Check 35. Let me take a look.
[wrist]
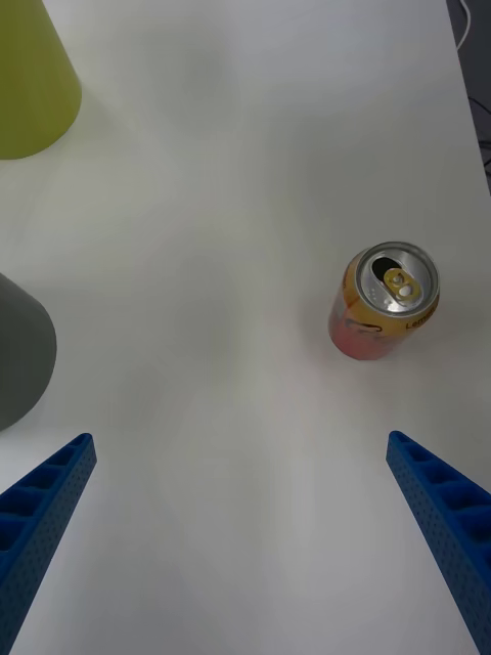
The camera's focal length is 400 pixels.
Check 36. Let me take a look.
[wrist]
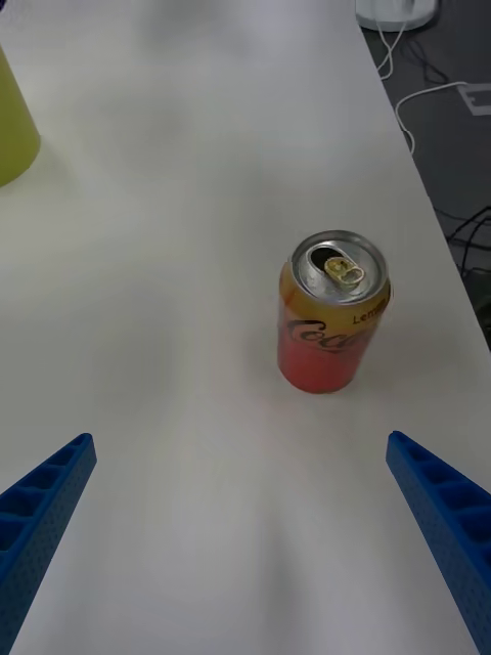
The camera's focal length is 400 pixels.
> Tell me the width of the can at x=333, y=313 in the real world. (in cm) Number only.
6.1
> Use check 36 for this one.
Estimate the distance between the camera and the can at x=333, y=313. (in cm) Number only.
22.2
